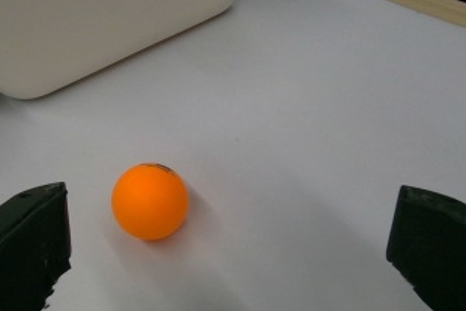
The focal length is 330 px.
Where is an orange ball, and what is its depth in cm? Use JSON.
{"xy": [149, 196], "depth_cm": 15.9}
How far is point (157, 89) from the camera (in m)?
0.262
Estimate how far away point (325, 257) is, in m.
0.169
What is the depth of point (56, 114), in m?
0.251
